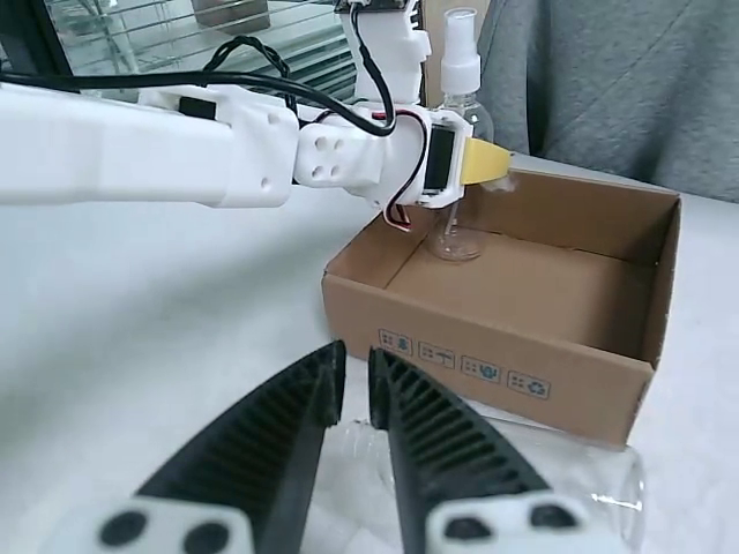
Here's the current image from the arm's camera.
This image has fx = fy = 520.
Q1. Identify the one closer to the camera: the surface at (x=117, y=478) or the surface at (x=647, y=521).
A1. The surface at (x=647, y=521).

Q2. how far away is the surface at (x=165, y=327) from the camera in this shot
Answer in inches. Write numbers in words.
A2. Fourteen inches.

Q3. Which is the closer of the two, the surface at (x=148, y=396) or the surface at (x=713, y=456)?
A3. The surface at (x=713, y=456).

